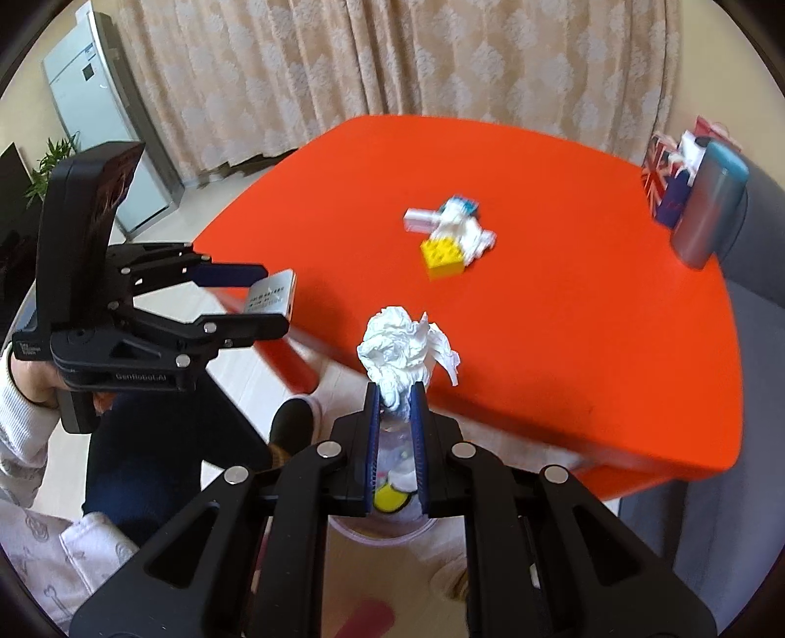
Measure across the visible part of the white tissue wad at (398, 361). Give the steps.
Actual size ≈ 3.9 cm
Edges: (371, 381), (441, 331)
Size in pixels = sqrt((441 - 371)^2 + (381 - 331)^2) = 86 px
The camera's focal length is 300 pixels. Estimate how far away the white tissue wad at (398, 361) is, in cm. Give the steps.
Distance = focal length * actual size / size in pixels = 300 * 3.9 / 86 = 13.6 cm
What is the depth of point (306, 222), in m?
0.35
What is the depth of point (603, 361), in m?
0.20
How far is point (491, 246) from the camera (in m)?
0.28
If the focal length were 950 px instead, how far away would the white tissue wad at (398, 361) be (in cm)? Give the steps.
Distance = focal length * actual size / size in pixels = 950 * 3.9 / 86 = 43.1 cm
